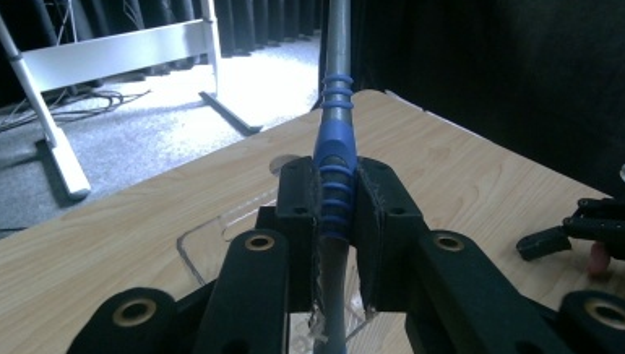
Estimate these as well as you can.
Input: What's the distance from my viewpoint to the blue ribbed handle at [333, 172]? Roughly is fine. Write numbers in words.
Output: eleven centimetres
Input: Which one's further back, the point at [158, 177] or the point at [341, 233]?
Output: the point at [158, 177]
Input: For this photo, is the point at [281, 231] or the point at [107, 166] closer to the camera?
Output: the point at [281, 231]
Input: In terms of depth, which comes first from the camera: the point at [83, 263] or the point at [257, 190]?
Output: the point at [83, 263]
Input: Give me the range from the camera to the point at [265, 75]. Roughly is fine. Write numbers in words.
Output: two hundred one centimetres
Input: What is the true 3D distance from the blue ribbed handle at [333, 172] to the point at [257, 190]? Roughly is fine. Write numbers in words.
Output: twenty-nine centimetres
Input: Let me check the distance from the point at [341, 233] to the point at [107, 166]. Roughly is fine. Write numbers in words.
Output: one hundred forty-four centimetres
